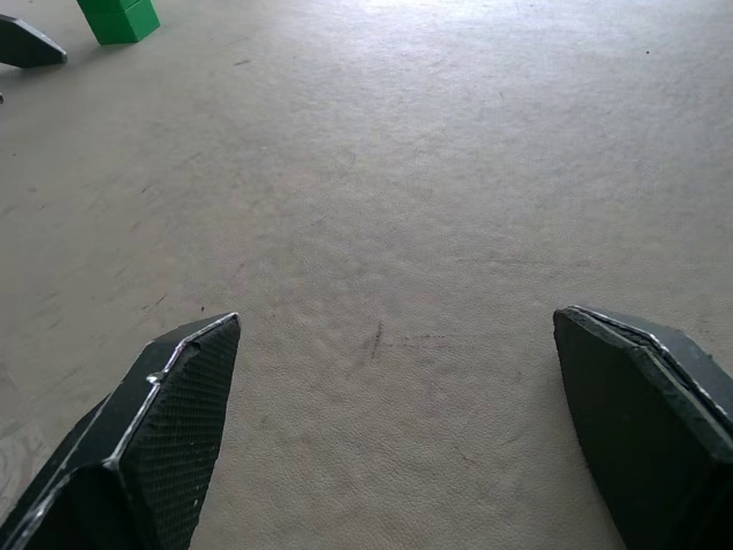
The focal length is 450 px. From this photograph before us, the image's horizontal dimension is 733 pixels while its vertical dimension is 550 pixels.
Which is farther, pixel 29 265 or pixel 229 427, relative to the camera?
pixel 29 265

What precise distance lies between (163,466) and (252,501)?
31mm

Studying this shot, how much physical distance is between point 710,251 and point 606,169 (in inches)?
1.58

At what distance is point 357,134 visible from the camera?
0.575 feet

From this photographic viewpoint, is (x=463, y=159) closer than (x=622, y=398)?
No

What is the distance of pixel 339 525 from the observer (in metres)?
0.085

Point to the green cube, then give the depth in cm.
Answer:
[118,18], 27.3 cm

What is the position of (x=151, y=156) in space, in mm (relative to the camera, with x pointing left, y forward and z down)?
(86, 186, -49)

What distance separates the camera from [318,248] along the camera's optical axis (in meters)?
0.136

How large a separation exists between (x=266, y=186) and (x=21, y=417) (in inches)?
3.85

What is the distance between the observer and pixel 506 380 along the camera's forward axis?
0.101 meters

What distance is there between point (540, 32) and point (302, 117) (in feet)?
0.414

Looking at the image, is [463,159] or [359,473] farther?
[463,159]

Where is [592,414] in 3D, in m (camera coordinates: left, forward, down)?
(-0.042, 0.080, 0.025)

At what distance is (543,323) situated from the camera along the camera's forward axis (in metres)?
0.109

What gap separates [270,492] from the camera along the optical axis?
0.298 feet

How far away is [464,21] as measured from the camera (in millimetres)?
240

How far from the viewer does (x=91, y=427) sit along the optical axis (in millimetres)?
62
